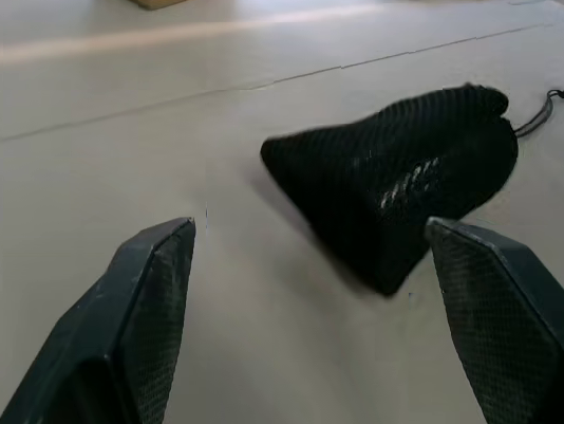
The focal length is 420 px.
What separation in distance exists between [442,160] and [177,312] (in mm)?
134

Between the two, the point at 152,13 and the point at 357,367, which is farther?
the point at 152,13

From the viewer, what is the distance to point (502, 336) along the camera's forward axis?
0.227ft

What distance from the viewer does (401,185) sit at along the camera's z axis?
0.161 m

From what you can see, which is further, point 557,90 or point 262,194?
point 557,90

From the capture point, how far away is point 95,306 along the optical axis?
0.206ft

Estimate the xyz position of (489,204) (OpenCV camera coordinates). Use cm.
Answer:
(10.8, -0.4, 21.7)

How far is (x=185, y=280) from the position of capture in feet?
0.305

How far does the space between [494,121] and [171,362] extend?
187 millimetres

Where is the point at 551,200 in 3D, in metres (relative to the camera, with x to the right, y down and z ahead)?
(0.146, -0.006, 0.225)

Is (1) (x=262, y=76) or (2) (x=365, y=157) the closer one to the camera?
(2) (x=365, y=157)

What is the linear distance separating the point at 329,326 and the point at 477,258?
0.076m

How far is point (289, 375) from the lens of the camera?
4.94 inches

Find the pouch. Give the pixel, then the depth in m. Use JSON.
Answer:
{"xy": [400, 178], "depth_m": 0.162}

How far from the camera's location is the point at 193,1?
1.138 ft

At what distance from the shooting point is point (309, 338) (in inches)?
5.49

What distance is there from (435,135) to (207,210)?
0.339ft

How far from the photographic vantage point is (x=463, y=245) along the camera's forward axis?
87 mm
